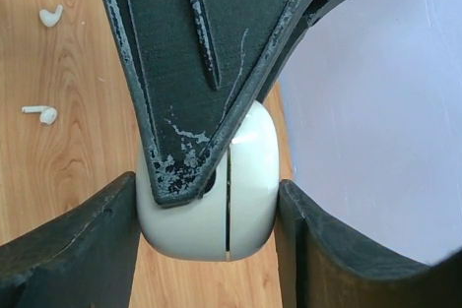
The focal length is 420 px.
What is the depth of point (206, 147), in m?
0.12
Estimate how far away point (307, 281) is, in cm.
9.6
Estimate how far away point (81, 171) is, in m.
0.44
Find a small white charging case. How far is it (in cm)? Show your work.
Pixel: (249, 196)
Opposite edges: (141, 230), (279, 166)
Span in pixels = sqrt((279 - 141)^2 + (230 - 166)^2) = 152 px
True span ≈ 4.6 cm
Distance = focal length * true span / span in pixels = 420 * 4.6 / 152 = 12.7 cm
